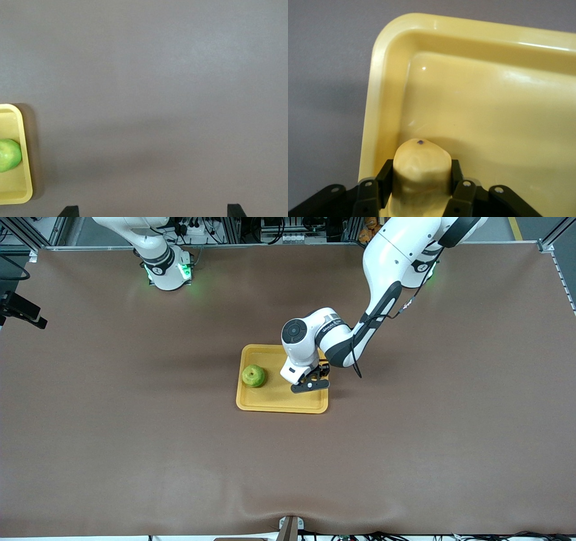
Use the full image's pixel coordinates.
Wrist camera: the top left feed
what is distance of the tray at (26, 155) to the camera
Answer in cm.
67.0
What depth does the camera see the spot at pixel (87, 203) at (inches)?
27.4
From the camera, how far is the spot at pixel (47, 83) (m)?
0.671
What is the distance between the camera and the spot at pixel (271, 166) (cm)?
62.2
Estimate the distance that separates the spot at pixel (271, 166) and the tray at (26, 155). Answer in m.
0.636
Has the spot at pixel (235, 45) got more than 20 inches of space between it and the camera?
Yes
